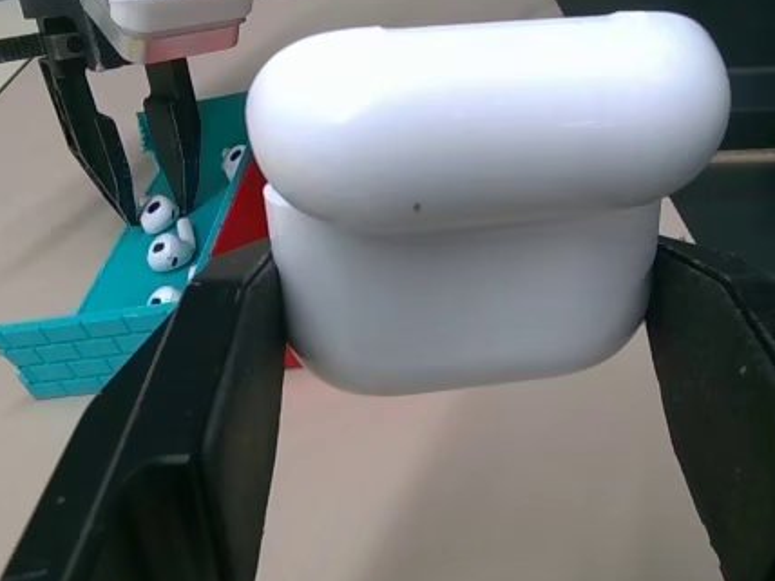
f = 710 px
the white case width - 0.046 m
